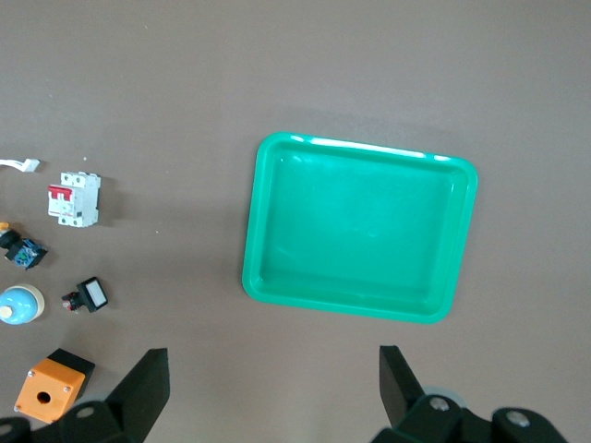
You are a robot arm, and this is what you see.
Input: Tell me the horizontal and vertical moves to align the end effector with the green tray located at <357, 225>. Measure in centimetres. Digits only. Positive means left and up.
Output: -11.0, +0.8
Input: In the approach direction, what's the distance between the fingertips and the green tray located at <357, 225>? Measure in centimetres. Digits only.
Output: 40.8
